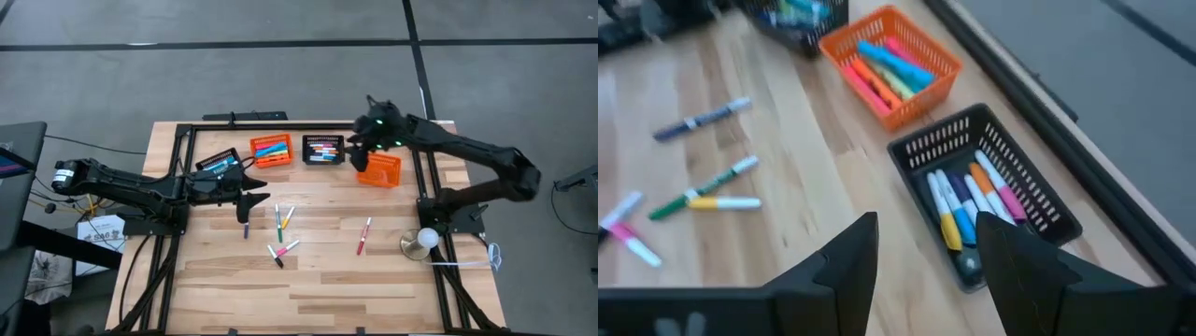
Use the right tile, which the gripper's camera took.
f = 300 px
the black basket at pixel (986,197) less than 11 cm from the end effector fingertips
No
